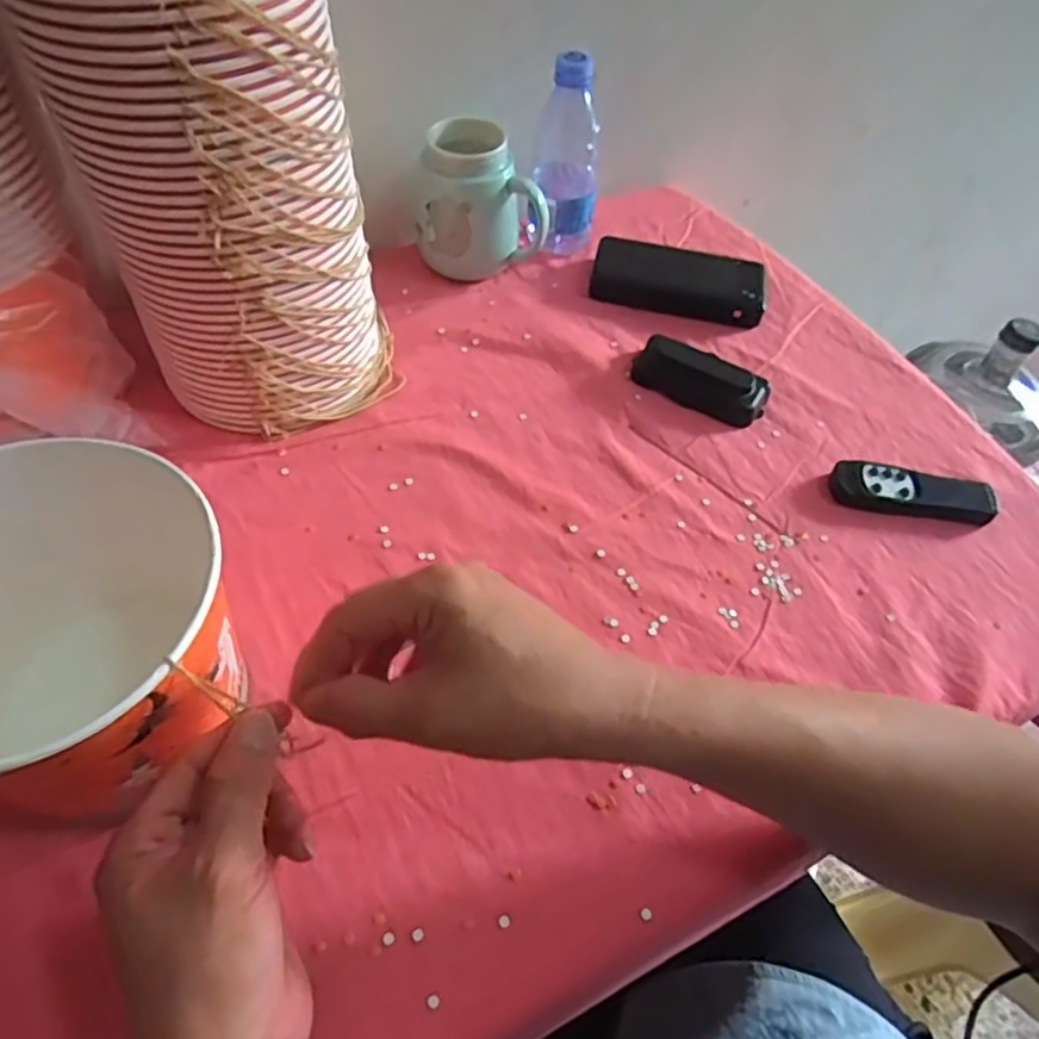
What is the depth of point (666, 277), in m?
0.648
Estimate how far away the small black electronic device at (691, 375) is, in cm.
58.3
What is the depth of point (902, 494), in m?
0.522
